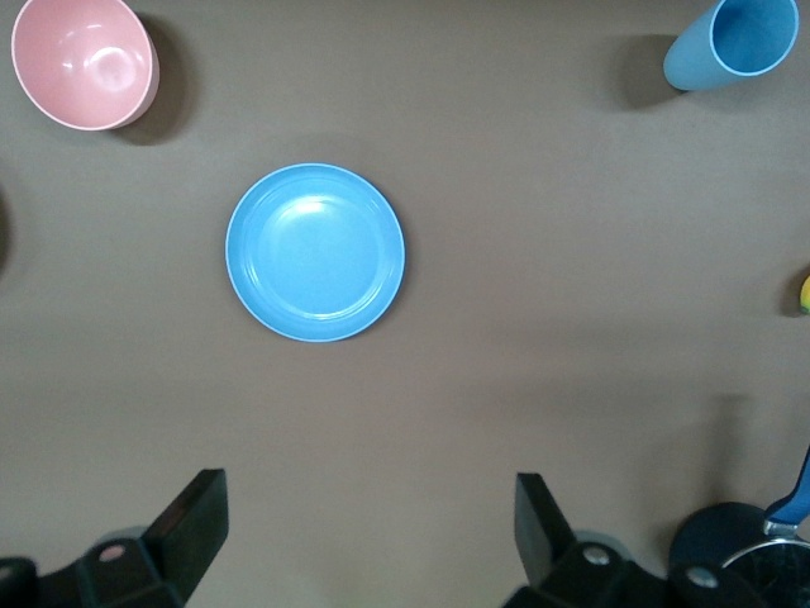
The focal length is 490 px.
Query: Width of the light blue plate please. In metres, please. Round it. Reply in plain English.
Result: Roughly 0.20 meters.
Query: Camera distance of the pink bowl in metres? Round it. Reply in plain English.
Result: 0.52 meters.
